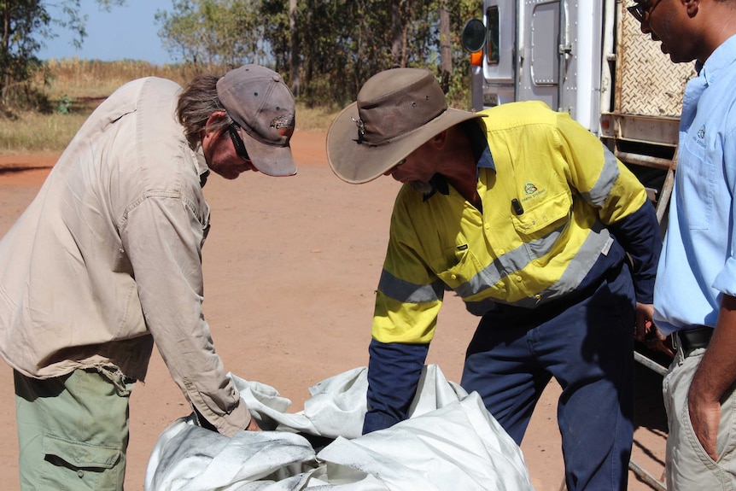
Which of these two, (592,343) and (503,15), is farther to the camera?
(503,15)

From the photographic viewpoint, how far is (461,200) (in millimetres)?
2535

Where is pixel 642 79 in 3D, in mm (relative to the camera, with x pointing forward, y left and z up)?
(4551, -1517, 915)

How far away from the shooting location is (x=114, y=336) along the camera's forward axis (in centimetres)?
239

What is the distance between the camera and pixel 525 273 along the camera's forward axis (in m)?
2.54

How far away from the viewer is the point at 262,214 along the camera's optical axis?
364 inches

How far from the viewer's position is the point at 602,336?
8.82ft

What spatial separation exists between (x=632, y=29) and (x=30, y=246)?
3.33 m

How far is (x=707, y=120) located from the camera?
5.91ft

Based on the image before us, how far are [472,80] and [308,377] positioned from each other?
2.56 metres

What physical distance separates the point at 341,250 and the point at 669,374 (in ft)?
18.6

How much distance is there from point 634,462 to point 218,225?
5895 mm

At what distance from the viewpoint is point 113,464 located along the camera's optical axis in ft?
8.41

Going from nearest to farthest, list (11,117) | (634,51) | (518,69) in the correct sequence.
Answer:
(634,51) → (518,69) → (11,117)

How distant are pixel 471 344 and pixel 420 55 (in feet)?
71.2

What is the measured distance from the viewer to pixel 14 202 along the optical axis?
959 cm

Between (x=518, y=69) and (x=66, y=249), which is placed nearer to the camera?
(x=66, y=249)

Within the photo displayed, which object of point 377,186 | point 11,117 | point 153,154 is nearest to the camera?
point 153,154

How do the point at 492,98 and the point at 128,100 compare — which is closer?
the point at 128,100

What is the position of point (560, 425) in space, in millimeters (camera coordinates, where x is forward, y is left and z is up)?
(2783, -651, -609)

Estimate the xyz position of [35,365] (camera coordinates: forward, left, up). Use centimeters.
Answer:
(240, 97, -35)

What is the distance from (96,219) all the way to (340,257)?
16.9 ft

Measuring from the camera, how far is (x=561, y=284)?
2590 mm
